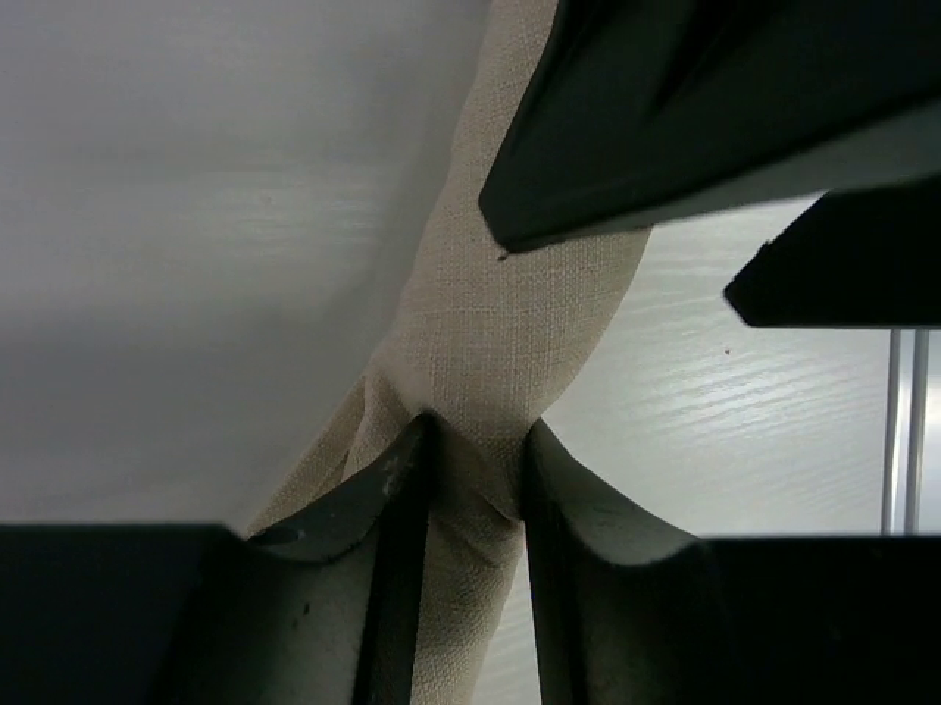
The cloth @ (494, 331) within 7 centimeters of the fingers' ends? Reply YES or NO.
YES
